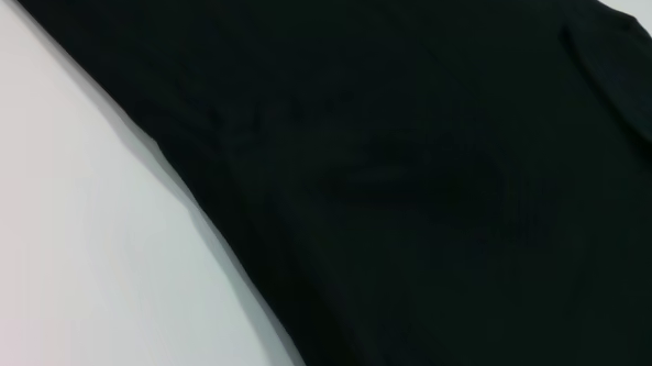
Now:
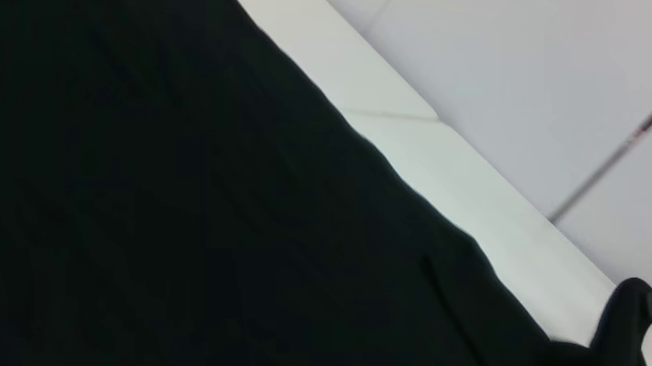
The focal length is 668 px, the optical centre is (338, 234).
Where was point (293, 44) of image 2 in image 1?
out of view
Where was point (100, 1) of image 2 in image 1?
out of view
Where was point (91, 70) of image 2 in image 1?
out of view
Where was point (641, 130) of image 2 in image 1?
out of view
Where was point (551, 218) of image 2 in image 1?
out of view
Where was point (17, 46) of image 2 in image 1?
out of view
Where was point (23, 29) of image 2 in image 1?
out of view
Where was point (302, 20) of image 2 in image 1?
out of view
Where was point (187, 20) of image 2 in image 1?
out of view
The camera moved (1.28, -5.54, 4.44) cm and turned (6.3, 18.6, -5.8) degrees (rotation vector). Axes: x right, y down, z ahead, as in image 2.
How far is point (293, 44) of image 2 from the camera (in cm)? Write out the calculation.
Match in image 1: out of view, so can't triangulate
Estimated depth ≈ 75.1 cm
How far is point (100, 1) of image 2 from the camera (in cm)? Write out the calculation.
Match in image 1: out of view, so can't triangulate
Estimated depth ≈ 52.0 cm
